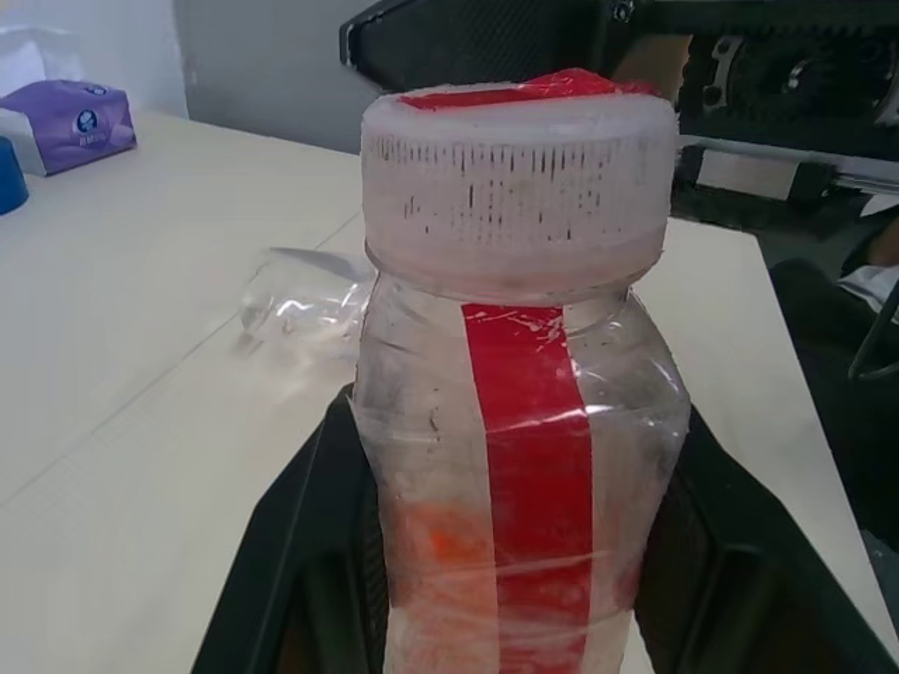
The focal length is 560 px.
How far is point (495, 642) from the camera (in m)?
0.071
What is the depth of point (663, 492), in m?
0.065
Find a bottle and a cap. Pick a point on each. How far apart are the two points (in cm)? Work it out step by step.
Bottle: at (523, 403), depth ~ 5.9 cm
Cap: at (531, 197), depth ~ 5.6 cm
Difference in the image plane ~ 2.1 cm
Depth difference = 5.9 - 5.6 = 0.3 cm
Distance = sqrt(difference in the image plane**2 + depth difference**2) = sqrt(2.1**2 + 0.3**2) = 2.1 cm
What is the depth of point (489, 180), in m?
0.056
